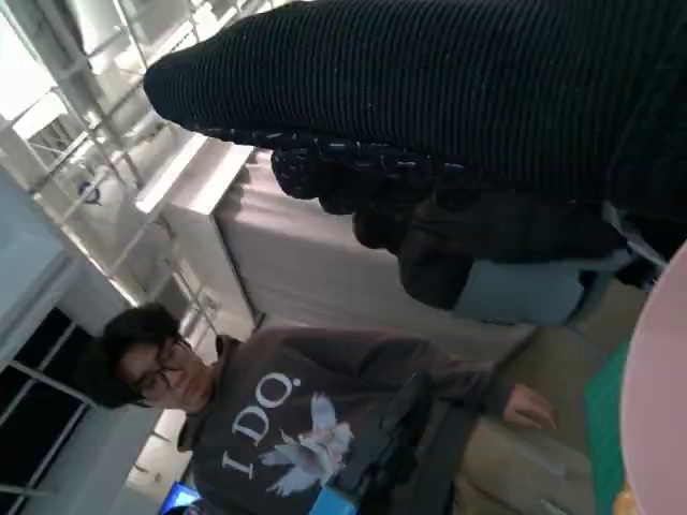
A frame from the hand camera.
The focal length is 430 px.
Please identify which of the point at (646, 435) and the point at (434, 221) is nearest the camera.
The point at (646, 435)
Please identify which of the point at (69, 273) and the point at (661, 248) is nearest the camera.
The point at (661, 248)
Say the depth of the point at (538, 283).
1.32 m
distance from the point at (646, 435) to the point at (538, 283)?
1.18 m
